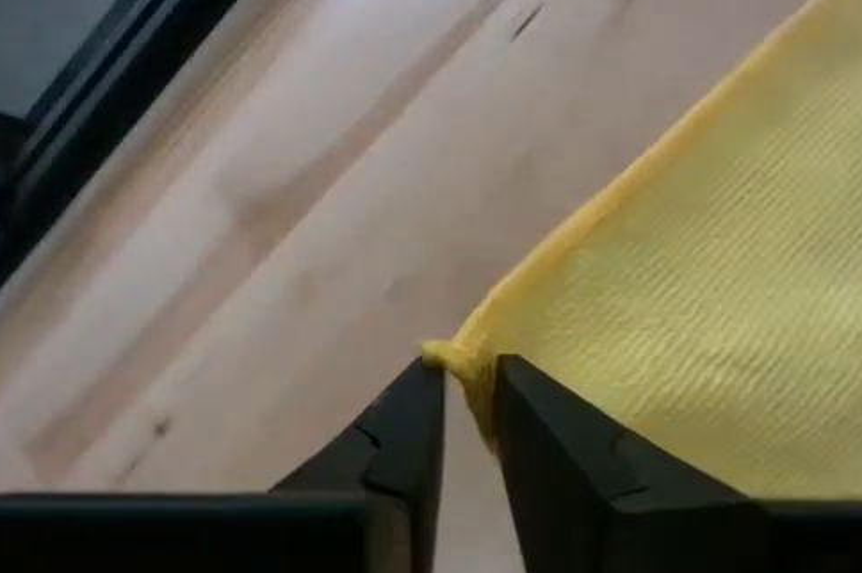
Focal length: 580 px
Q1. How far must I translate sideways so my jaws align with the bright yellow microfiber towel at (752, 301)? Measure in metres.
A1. right: 0.066

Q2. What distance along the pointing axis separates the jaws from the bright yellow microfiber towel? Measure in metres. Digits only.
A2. 0.028

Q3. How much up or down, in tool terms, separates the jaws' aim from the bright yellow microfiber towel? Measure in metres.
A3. up: 0.006

